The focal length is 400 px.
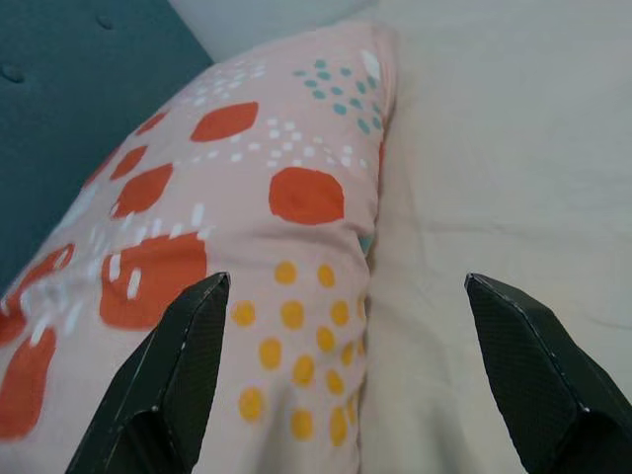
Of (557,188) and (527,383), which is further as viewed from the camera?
(557,188)

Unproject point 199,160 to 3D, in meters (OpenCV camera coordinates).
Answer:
(-0.087, -0.054, 0.299)

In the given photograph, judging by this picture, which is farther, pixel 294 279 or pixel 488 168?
pixel 488 168

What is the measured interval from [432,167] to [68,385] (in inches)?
14.24

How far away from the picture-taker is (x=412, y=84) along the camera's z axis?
602 millimetres

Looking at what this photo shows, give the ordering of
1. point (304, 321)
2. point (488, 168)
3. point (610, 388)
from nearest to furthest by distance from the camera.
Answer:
1. point (610, 388)
2. point (304, 321)
3. point (488, 168)

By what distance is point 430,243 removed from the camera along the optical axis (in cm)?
34.1

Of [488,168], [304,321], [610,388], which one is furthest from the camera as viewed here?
[488,168]

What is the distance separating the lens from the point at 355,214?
12.12 inches

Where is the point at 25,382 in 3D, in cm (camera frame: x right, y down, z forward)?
(-14.8, 7.6, 20.3)

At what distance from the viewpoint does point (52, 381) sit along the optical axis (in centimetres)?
19.6

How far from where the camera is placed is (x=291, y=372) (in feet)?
0.706

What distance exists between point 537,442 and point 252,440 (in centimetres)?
14.3

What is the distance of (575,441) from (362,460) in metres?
0.197

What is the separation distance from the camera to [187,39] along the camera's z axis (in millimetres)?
865

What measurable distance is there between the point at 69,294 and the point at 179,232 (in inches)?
2.82

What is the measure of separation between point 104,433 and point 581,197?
33.4 cm

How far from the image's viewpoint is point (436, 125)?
47.8 cm

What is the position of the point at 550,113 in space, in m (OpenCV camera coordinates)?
(0.228, -0.117, 0.388)

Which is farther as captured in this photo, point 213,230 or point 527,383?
point 213,230

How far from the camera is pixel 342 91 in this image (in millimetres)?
377

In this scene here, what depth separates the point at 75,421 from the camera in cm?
17.9

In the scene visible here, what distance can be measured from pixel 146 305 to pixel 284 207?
102 mm
